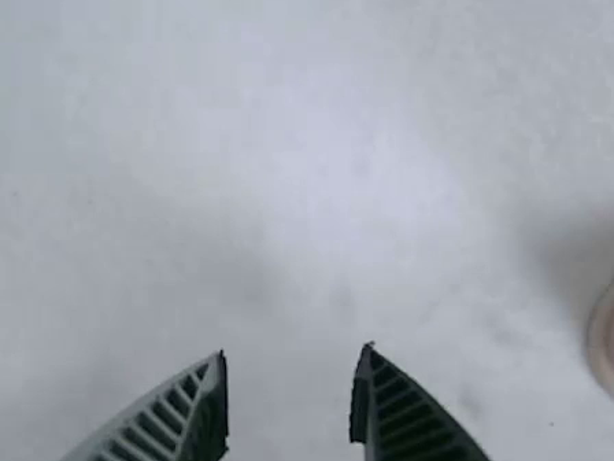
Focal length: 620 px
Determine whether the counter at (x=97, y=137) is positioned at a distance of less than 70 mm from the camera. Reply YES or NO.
NO.
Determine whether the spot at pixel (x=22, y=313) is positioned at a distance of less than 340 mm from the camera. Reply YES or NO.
YES.
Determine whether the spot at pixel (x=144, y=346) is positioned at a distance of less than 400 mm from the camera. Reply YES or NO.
YES.
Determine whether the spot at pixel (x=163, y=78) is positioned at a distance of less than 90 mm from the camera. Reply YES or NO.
NO.
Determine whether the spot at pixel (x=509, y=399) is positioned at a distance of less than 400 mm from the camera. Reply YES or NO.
YES.
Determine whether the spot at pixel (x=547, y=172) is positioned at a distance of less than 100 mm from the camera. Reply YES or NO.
NO.
